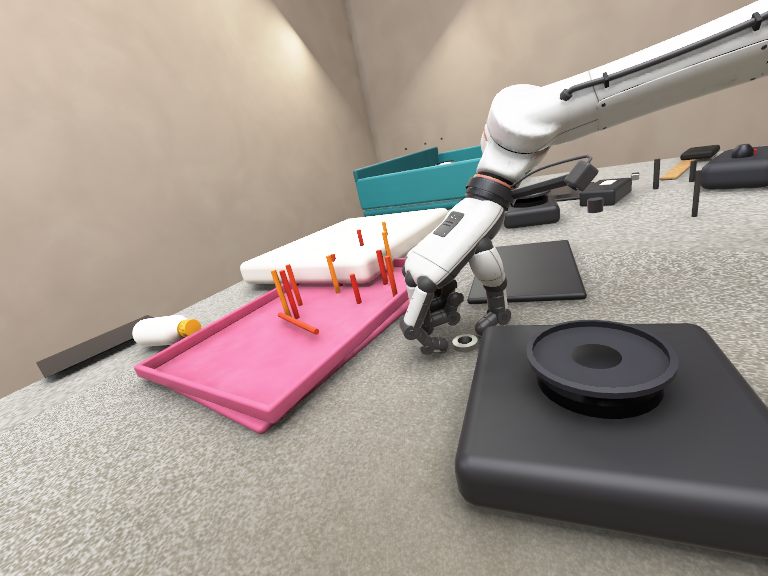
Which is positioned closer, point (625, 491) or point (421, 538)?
point (625, 491)

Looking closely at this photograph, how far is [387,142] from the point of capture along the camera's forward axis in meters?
3.371

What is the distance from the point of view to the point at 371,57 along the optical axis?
10.247 ft

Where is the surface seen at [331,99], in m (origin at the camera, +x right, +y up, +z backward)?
(-0.424, 1.523, -2.948)

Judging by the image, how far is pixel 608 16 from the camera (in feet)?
7.406

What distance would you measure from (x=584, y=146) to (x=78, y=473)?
10.058 ft

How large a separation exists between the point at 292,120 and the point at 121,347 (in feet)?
7.444

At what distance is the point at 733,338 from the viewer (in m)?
0.405

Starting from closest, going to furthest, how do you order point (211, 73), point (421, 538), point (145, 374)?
point (421, 538)
point (145, 374)
point (211, 73)

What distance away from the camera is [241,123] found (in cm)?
227.6

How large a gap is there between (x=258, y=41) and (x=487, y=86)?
64.79 inches

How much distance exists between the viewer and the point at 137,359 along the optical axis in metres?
0.702

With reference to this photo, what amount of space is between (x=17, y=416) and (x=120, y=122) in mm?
1659

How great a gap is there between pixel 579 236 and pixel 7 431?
1095 mm

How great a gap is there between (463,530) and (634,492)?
0.120 metres

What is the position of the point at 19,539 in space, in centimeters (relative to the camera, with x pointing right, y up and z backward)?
(-35.5, -24.5, -35.5)

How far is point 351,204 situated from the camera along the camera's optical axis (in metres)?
3.195

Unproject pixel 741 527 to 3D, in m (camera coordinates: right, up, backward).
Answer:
(0.205, -0.138, -0.210)

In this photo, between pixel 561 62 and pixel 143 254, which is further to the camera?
pixel 561 62

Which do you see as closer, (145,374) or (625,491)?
(625,491)

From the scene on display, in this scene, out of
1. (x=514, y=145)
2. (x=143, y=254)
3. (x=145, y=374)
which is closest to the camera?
(x=514, y=145)

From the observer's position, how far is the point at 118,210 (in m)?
1.741

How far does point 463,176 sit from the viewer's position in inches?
51.24
